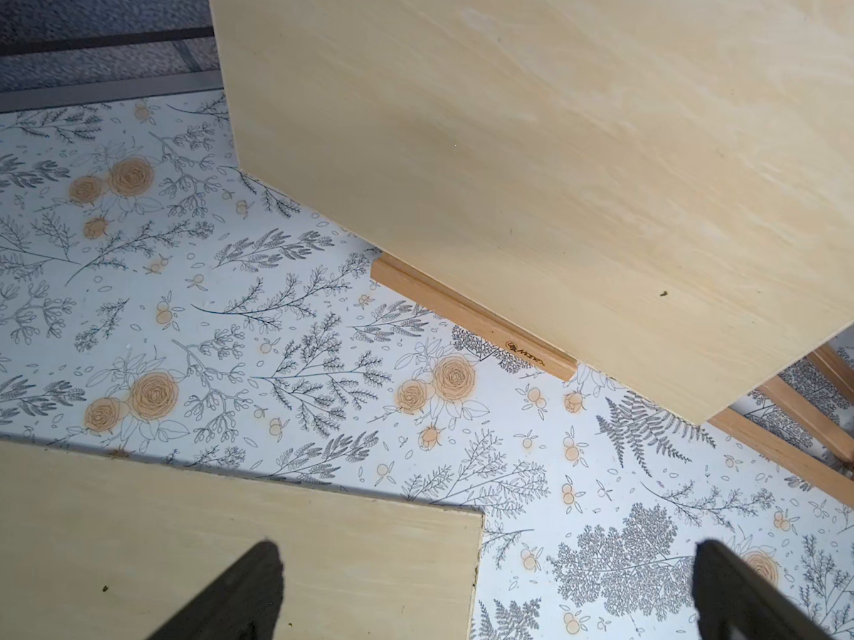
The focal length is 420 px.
Prompt: Say the move that gets the fingers lined up with the pale plywood board at pixel column 624, row 140. (in millimetres)
Response: right: 78 mm, then up: 65 mm

Prompt: Report the distance the pale plywood board at pixel column 624, row 140 lies ahead of the fingertips along the gripper's heading. (in millimetres)
Response: roughly 189 mm

